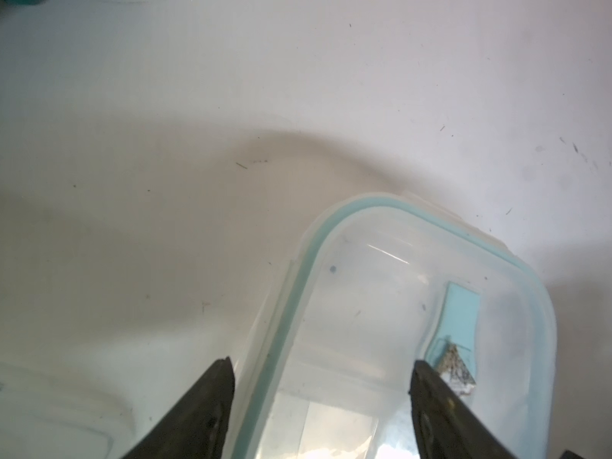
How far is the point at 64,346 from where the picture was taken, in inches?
Looks like 5.1in.
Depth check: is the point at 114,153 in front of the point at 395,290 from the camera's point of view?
yes
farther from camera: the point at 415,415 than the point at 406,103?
no
